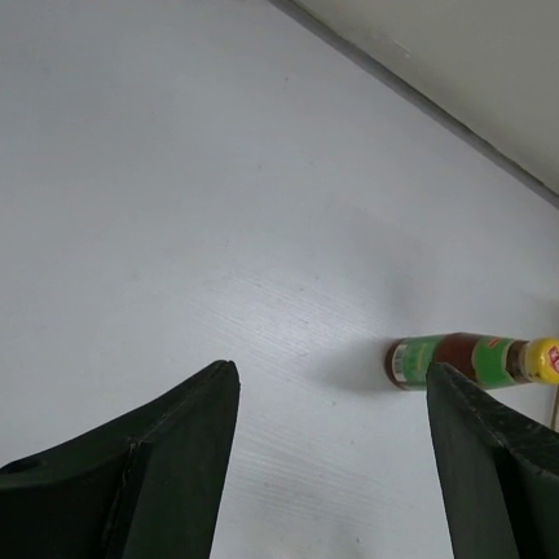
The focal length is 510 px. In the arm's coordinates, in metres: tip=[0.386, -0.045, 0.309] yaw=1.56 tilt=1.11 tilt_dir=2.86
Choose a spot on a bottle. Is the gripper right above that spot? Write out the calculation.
Bottle: at (493, 361)
Spot straight below the gripper: (177, 387)
Gap right in the image ≈ 0.203 m
Gap up in the image ≈ 0.016 m
Image right, in the arm's axes = (cos(yaw), sin(yaw)) = (cos(1.56), sin(1.56)) = (0.011, 1.000)
Image up, in the arm's axes = (-sin(yaw), cos(yaw)) = (-1.000, 0.011)
Move = gap right × image right + gap up × image up = 0.203 × (0.011, 1.000) + 0.016 × (-1.000, 0.011) = (-0.014, 0.203) m
Goal = tip + move = (0.386, -0.045) + (-0.014, 0.203) = (0.372, 0.158) m
Distance to move = √((-0.014)² + 0.203²) = 0.203 m
Lined up (within 0.02 m)? 0.203 ≥ 0.02, so no
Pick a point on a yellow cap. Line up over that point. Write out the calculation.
Yellow cap: at (548, 355)
Spot straight below the gripper: (177, 387)
Gap right in the image ≈ 0.213 m
Gap up in the image ≈ 0.018 m
Image right, in the arm's axes = (cos(yaw), sin(yaw)) = (cos(1.56), sin(1.56)) = (0.011, 1.000)
Image up, in the arm's axes = (-sin(yaw), cos(yaw)) = (-1.000, 0.011)
Move = gap right × image right + gap up × image up = 0.213 × (0.011, 1.000) + 0.018 × (-1.000, 0.011) = (-0.016, 0.213) m
Goal = tip + move = (0.386, -0.045) + (-0.016, 0.213) = (0.370, 0.168) m
Distance to move = √((-0.016)² + 0.213²) = 0.214 m
Lined up already (within 0.02 m)? 0.214 ≥ 0.02, so no
